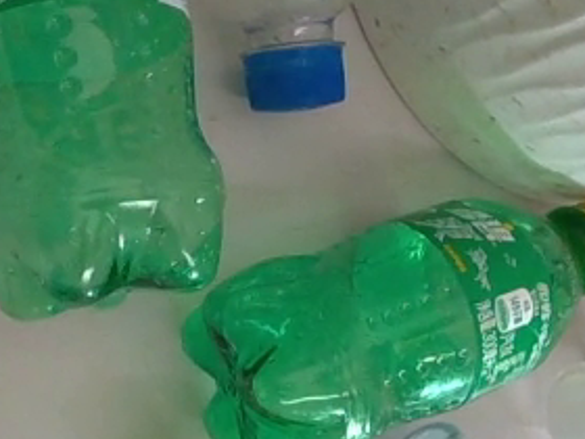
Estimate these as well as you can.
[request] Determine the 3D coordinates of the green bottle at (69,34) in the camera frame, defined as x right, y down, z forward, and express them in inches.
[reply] (-1.9, -1.6, 7.2)
